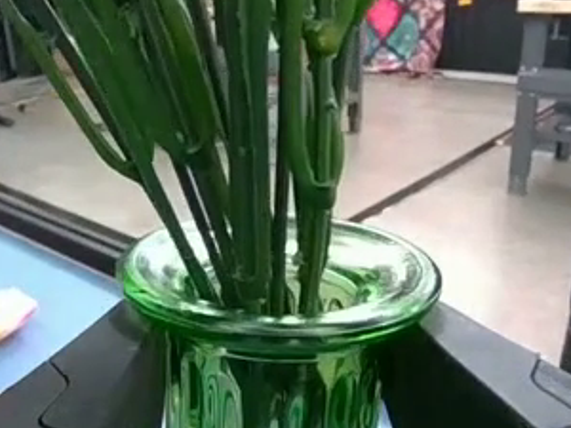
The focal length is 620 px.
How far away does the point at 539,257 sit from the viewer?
2219 mm

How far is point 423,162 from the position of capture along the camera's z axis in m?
3.181

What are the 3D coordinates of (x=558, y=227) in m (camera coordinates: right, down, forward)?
(1.022, 0.050, 2.445)

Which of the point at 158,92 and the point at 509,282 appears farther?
the point at 509,282

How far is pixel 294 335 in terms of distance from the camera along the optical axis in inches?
3.23

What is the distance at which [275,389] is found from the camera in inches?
3.32

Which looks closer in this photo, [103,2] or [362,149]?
[103,2]

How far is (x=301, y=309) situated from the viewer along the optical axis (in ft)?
0.288

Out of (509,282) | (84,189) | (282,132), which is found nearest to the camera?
(282,132)

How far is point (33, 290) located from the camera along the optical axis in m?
0.438

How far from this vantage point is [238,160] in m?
0.079

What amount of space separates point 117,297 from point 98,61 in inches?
14.69

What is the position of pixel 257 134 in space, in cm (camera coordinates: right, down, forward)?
(-0.4, -1.0, 7.8)

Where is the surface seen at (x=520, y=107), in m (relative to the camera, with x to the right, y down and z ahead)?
(0.989, -0.454, 2.736)

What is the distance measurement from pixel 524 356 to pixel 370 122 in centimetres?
389.6

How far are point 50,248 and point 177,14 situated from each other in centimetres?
47.1

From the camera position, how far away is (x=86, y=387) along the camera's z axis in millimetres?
67

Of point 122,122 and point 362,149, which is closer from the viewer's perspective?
point 122,122

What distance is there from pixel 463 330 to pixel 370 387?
0.015 meters

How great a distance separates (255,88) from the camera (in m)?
0.075

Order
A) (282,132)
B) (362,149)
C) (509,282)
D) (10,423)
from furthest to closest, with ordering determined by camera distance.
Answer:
(362,149)
(509,282)
(282,132)
(10,423)

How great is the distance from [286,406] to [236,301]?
0.016 m

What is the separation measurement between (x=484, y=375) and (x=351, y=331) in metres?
0.017
